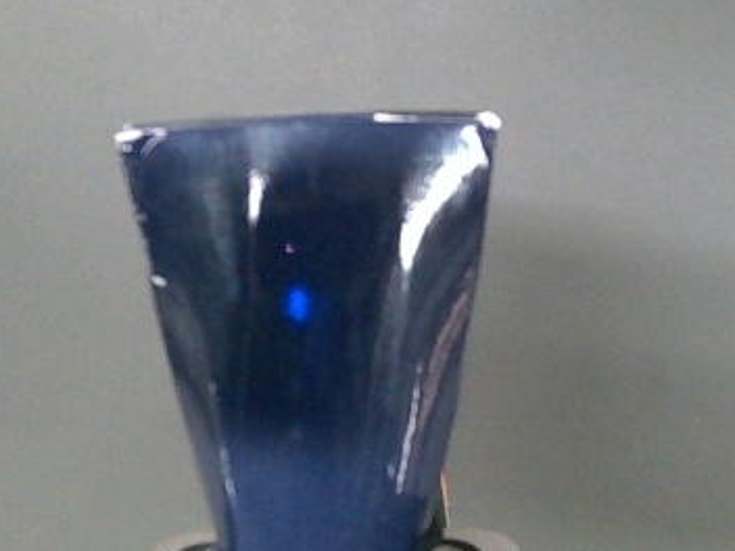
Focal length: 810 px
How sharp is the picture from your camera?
The picture is rather soft and grainy, without crisp detail.

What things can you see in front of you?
I can see a shiny dark blue object that tapers toward the bottom, a plain grey background, and parts of what look like gripper fingers at the bottom edge.

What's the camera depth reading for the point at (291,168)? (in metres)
0.090 metres.

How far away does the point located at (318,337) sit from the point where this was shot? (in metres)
0.093 metres.

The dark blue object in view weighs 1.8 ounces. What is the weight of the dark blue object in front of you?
The dark blue object weighs 1.8 ounces.

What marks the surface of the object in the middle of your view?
Bright white streaks of reflected light

